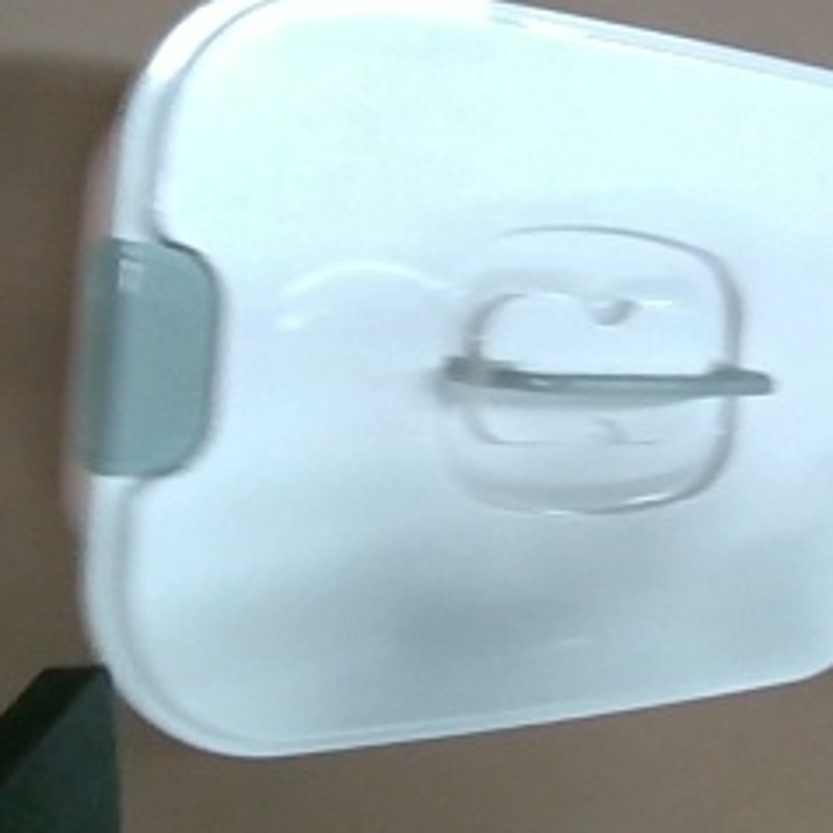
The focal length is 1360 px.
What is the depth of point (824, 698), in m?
0.732
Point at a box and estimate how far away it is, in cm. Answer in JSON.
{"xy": [344, 183], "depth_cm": 40.9}
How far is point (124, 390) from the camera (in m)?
0.370
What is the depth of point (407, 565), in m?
0.424
